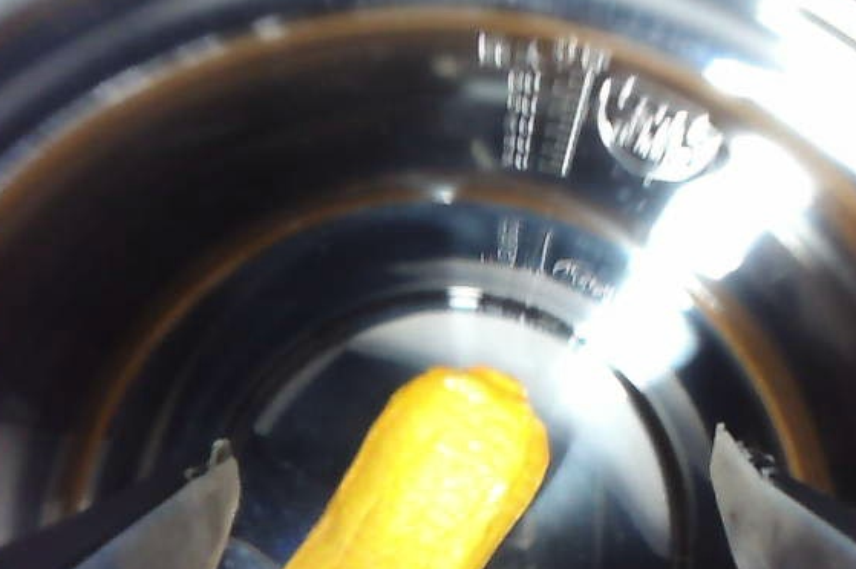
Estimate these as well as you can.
(1) pointing at the glossy yellow corn cob @ (400, 551): required horizontal and vertical move
Use inches.
Solution: left by 0.7 inches and down by 0.9 inches
(2) Estimate the camera's range to the glossy yellow corn cob @ (400, 551). Use inches.
Solution: 5.7 inches
